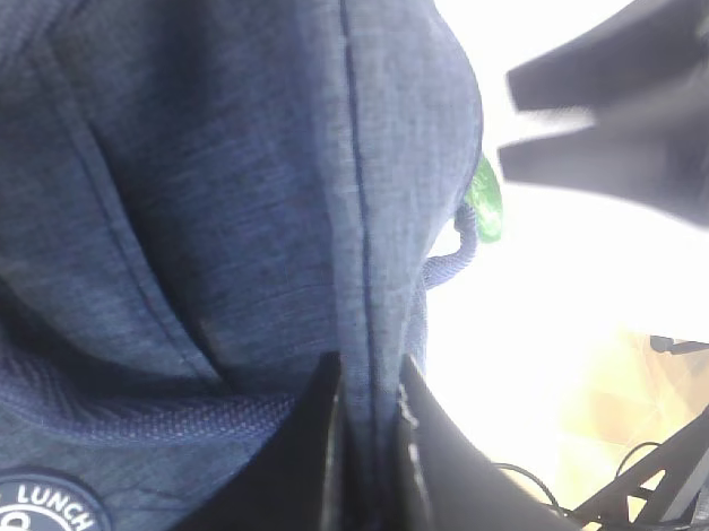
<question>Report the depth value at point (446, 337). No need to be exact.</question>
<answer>Point (446, 337) sits about 0.37 m away.</answer>
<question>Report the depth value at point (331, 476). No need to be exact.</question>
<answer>Point (331, 476) sits about 0.07 m away.</answer>
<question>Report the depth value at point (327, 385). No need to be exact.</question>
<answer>Point (327, 385) sits about 0.10 m away.</answer>
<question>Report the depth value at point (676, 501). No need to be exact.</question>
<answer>Point (676, 501) sits about 0.54 m away.</answer>
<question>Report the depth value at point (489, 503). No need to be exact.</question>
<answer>Point (489, 503) sits about 0.07 m away.</answer>
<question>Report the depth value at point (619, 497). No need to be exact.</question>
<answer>Point (619, 497) sits about 0.59 m away.</answer>
